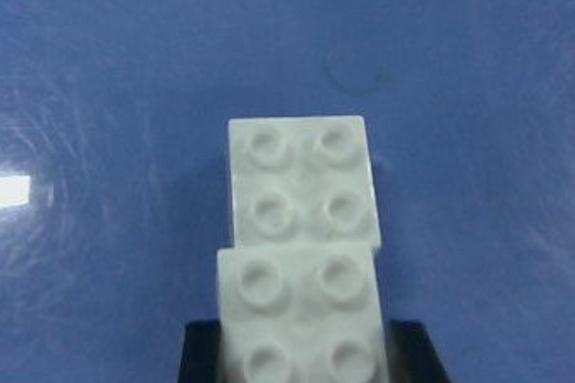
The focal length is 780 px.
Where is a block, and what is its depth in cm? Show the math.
Pixel: (298, 306)
Opposite edges: (222, 334), (381, 322)
Size in pixels = √((381 - 222)² + (334 - 322)²) = 159 px
Real size ≈ 3.1 cm
Depth = focal length · real size / size in pixels = 780 · 3.1 / 159 = 15.2 cm
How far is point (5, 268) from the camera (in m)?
0.182
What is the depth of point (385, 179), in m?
0.198
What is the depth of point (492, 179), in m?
0.199
